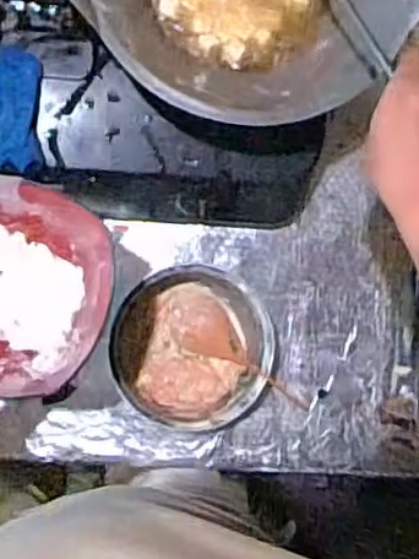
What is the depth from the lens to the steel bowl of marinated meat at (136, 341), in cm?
85.0
